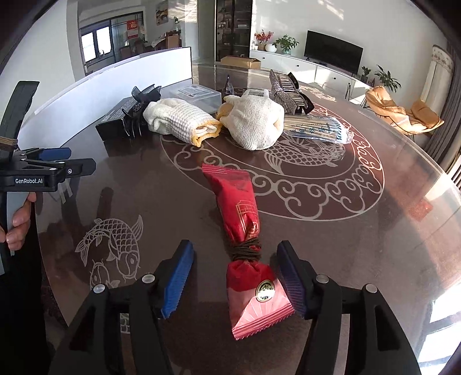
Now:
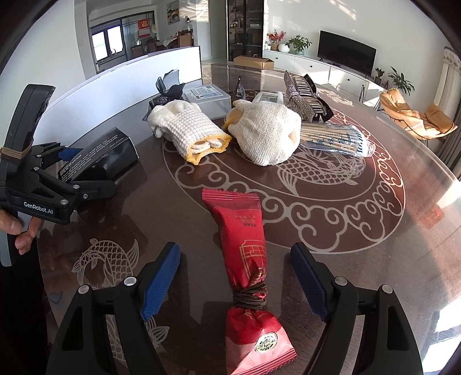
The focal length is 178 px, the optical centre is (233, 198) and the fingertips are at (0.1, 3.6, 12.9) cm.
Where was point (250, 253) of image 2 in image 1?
[245, 210]
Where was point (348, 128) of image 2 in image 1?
[328, 119]
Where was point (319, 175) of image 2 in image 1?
[302, 158]
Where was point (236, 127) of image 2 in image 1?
[228, 118]
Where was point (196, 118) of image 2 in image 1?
[194, 108]
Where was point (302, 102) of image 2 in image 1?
[286, 96]
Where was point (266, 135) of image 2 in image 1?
[254, 123]
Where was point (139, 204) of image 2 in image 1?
[141, 186]
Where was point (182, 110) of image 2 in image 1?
[177, 104]
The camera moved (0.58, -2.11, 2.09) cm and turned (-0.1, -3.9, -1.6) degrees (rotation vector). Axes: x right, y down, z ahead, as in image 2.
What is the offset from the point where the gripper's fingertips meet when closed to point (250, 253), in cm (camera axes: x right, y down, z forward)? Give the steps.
In image 1: (245, 210)
Lens distortion: small
Without the rotation = (245, 210) rotated by (0.1, 3.9, 1.6) degrees = (257, 210)
Disparity in y = 210 - 253 = -43 px
Pixels from centre = 210 - 198 = 12 px
Depth = (focal length · move down - pixels from centre · move ahead) / disparity = (178 · (-2.11) - 12 · 2.09) / (-43) = (-375.58 - 25.08) / (-43) = -400.66 / (-43) = 9.3 cm
Right of the camera = (x - centre x) · depth / focal length = (250 - 233) · 9.3 / 178 = 0.9 cm
Down from the camera = (y - centre y) · depth / focal length = (253 - 198) · 9.3 / 178 = 2.9 cm
Offset = (right, down, depth) - fingertips = (0.9, 2.9, 9.3) - (0.1, 3.6, 12.9) = (0.8, -0.7, -3.6) cm
Between the fingers? maybe
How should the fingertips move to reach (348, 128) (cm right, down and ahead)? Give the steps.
In image 1: (328, 119)
Lens distortion: too large to triangulate
Depth ≈ 18.6 cm
Right of the camera ≈ 15.3 cm
Down from the camera ≈ -9.3 cm
Offset = (right, down, depth) - fingertips = (15.3, -9.3, 18.6) - (0.1, 3.6, 12.9) = (15.2, -12.9, 5.7) cm
Between the fingers? no
